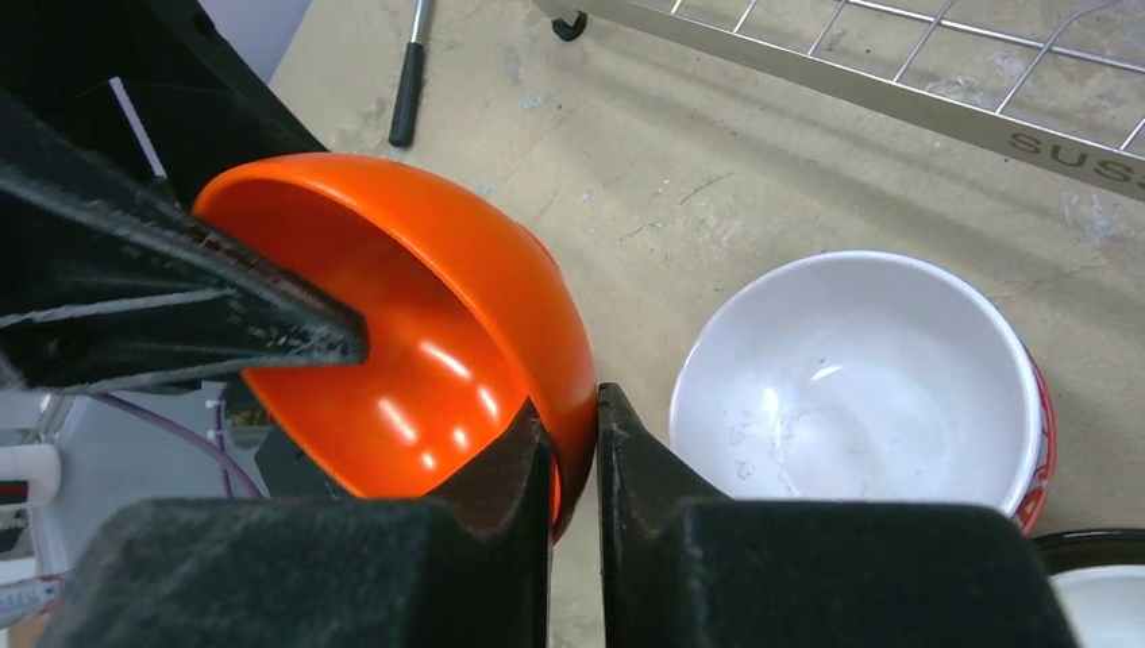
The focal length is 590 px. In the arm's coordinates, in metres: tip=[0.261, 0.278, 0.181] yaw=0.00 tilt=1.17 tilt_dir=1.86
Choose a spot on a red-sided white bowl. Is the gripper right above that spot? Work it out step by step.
Red-sided white bowl: pixel (858, 385)
Spot straight below the gripper: (716, 411)
Gap right in the picture: about 0.048 m
Gap up in the picture: about 0.009 m
Picture right, in the arm's axes = (cos(yaw), sin(yaw)) = (cos(0.00), sin(0.00)) = (1.000, 0.000)
Picture up, in the arm's axes = (-sin(yaw), cos(yaw)) = (0.000, 1.000)
Move = gap right * picture right + gap up * picture up = 0.048 * (1.000, 0.000) + 0.009 * (0.000, 1.000) = (0.048, 0.009) m
New position = tip + move = (0.261, 0.278) + (0.048, 0.009) = (0.309, 0.287) m
Length of the move = sqrt(0.048^2 + 0.009^2) = 0.049 m
Lined up (within 0.02 m)? 0.049 >= 0.02, so no
